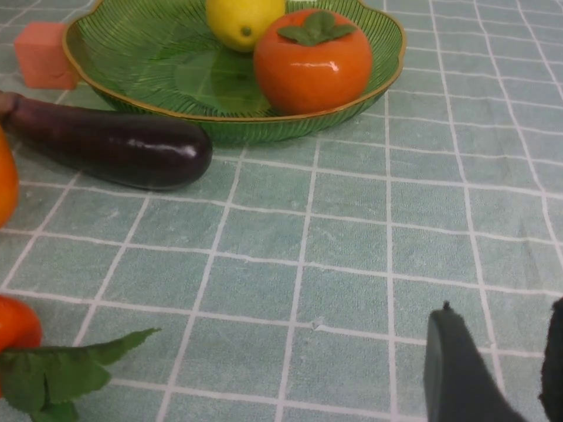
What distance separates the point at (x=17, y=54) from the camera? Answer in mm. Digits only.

389

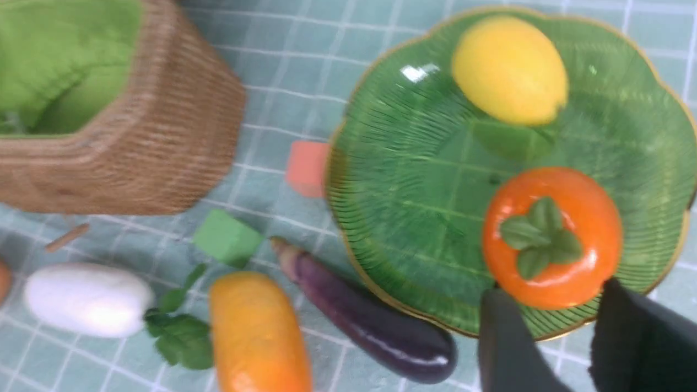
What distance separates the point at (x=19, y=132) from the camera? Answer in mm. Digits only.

485

